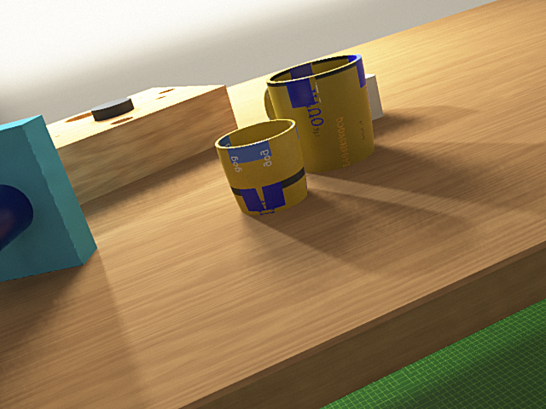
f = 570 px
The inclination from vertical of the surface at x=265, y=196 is 6 deg.
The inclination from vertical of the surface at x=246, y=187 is 5 deg.
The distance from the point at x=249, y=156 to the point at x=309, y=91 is 3.0 in.
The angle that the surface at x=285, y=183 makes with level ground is 85 deg.
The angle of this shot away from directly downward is 69 deg.
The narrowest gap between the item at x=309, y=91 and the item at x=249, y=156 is 0.7 in.
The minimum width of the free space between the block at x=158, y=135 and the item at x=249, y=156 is 6.8 in.
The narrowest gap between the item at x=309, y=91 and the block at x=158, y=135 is 4.4 in.
